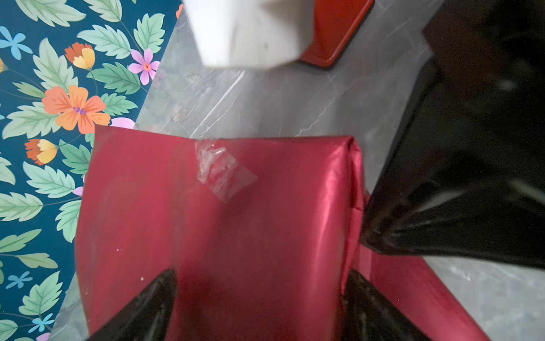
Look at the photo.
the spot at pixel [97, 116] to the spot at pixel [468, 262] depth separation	10.0 inches
